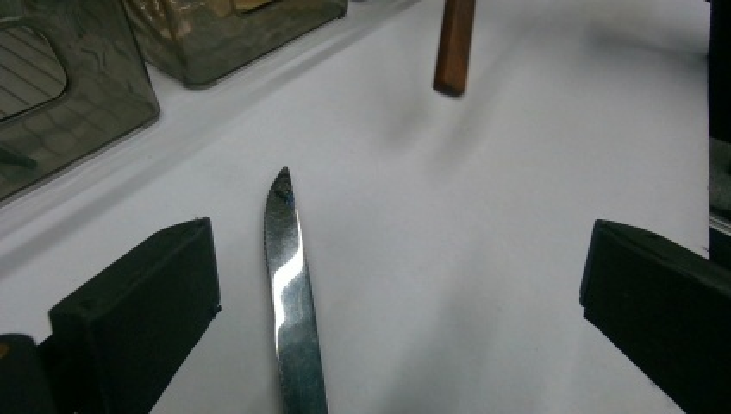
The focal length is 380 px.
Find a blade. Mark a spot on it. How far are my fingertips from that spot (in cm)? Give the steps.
Where the fingertips would meet: at (397, 231), depth ≈ 11.4 cm
Blade: at (295, 326), depth ≈ 12.9 cm
Forward = object depth - fingertip depth = 12.9 - 11.4 = 1.5 cm
Right of the fingertips ≈ -3.4 cm
Down from the fingertips ≈ 3.4 cm
Straight-line distance = √(forward² + right² + down²) = √(1.5² + (-3.4)² + 3.4²) = 5.0 cm
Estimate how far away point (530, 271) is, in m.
0.160
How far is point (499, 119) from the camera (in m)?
0.228
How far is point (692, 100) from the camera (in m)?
0.272
